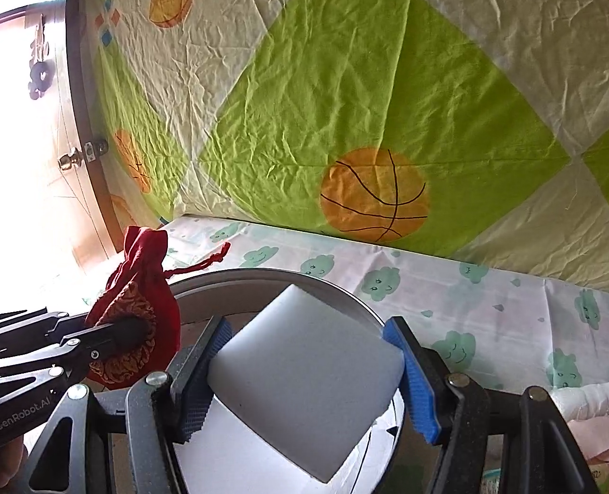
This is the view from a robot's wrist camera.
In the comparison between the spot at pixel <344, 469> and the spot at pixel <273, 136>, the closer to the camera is the spot at pixel <344, 469>.
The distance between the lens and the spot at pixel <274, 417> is 3 in.
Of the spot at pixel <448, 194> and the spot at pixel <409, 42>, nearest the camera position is the spot at pixel <409, 42>.
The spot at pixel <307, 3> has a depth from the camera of 10 in.
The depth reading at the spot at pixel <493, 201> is 11 in.
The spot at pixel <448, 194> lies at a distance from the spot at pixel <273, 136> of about 9 in.
